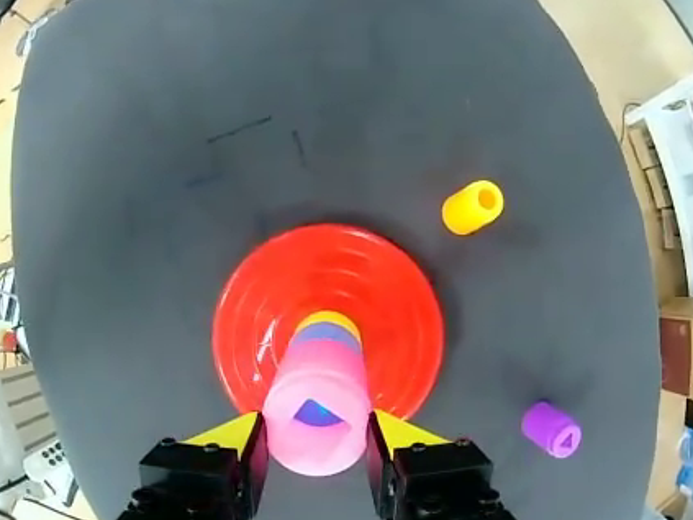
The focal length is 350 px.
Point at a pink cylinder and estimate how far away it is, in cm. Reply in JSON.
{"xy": [320, 374], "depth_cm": 11.1}
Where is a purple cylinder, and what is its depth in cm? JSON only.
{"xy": [549, 425], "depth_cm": 22.4}
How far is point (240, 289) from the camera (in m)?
0.24
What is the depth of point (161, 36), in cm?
25.7
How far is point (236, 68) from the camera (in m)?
0.26
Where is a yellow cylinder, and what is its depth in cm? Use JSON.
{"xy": [472, 207], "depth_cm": 20.9}
